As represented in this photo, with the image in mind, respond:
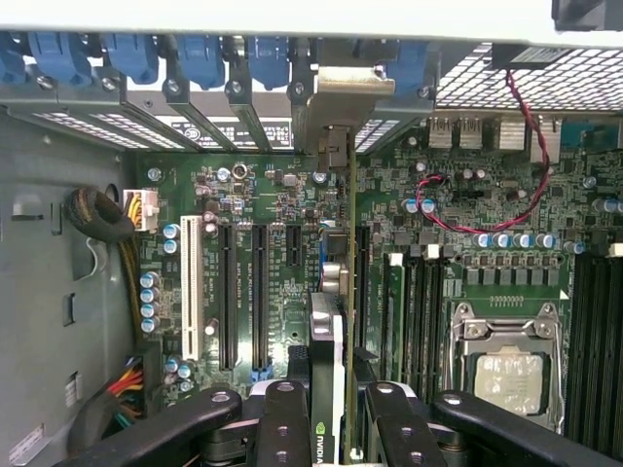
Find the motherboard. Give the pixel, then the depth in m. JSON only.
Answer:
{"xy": [282, 194], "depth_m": 0.235}

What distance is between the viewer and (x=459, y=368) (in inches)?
9.53

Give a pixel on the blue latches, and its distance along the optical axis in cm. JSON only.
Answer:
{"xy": [201, 54], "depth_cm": 10.8}

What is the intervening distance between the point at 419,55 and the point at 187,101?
0.243 ft

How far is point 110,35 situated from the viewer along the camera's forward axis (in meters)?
0.108

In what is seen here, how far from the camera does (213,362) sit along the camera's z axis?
23.9cm

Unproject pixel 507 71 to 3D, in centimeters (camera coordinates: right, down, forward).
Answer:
(6.3, -5.4, 12.2)

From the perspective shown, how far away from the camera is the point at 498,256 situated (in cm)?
24.0

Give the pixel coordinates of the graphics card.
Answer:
(330, 330)

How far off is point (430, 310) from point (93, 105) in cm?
20.8

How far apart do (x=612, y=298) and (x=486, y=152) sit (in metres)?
0.128

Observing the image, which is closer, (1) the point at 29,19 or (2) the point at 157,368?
(1) the point at 29,19

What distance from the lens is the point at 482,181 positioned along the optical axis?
237 millimetres

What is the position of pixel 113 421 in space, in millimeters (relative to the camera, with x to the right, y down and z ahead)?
(-102, 95, 196)

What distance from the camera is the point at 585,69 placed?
0.141 meters

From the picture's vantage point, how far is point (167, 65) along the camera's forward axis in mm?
120

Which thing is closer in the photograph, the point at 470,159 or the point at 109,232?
the point at 109,232

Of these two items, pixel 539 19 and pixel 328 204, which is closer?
pixel 539 19

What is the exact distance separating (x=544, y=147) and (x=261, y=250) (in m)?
0.155

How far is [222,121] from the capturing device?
0.157 meters
